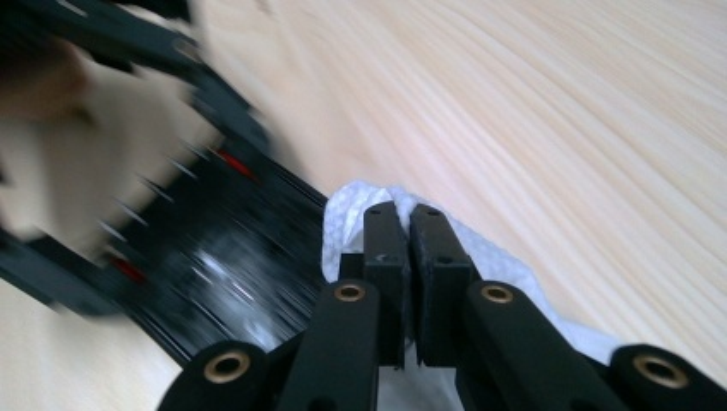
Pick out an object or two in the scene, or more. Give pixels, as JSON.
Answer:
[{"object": "white wipe", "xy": [480, 257]}]

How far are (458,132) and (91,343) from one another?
0.176 metres

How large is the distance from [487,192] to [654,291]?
0.235ft

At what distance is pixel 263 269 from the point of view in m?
0.129

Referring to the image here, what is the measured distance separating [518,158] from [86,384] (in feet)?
0.636

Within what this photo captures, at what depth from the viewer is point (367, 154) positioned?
176 millimetres

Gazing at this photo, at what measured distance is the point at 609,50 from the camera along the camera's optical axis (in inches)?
8.17

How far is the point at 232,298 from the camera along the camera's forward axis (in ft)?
0.412

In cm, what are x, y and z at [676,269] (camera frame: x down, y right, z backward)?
(2.5, 12.2, -14.4)

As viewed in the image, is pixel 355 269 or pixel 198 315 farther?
pixel 198 315

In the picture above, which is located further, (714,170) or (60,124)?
(60,124)

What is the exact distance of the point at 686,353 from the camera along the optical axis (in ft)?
0.425

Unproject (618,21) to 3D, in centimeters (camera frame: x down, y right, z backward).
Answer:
(-11.0, 15.2, -22.0)

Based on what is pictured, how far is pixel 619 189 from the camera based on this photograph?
0.534 ft

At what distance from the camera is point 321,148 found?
179mm

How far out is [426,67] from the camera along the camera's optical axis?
0.205m

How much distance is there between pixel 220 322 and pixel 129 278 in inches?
1.35

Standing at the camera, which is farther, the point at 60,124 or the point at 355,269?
the point at 60,124
